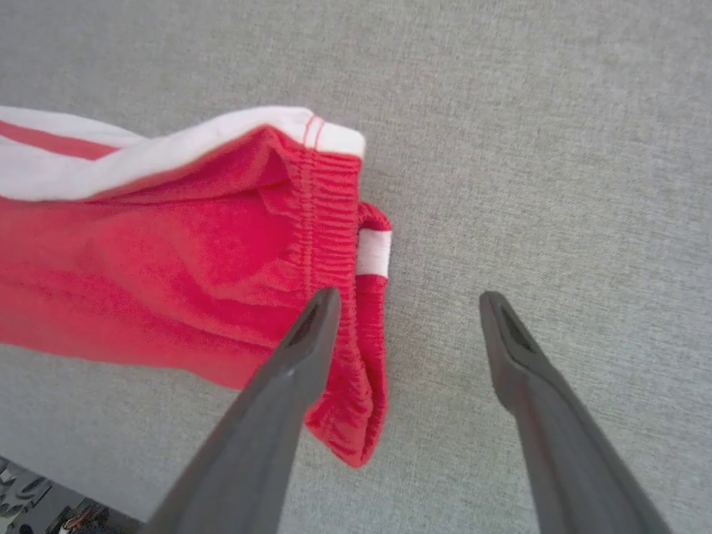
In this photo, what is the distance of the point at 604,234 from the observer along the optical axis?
0.13 m

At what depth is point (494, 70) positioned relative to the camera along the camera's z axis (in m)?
0.14

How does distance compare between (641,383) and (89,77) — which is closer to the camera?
(641,383)

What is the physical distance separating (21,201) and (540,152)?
24.1cm

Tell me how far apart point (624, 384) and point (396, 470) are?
0.309 feet

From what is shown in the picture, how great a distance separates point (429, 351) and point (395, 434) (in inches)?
1.44

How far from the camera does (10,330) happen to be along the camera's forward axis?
20.0 cm

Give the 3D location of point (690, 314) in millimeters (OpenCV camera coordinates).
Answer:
(122, 17, 120)

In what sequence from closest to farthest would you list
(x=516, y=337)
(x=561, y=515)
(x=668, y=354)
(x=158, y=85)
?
(x=561, y=515), (x=516, y=337), (x=668, y=354), (x=158, y=85)

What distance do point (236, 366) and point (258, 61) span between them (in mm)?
138

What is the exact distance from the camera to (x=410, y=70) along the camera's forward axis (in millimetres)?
152

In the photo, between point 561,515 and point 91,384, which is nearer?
point 561,515

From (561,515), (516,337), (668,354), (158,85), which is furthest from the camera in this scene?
(158,85)

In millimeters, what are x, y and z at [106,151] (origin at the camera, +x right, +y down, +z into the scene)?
(-114, -53, 177)

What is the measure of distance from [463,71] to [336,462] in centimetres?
17.1

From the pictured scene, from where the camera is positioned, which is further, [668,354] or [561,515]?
[668,354]

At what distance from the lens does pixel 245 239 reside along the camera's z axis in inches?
6.22

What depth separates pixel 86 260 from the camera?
17.7 centimetres

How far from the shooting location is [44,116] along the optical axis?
19.3 cm

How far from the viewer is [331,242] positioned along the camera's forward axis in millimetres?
133

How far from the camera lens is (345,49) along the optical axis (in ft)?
0.53

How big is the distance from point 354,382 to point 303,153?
85 millimetres

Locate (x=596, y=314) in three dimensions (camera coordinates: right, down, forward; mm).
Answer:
(90, 18, 128)
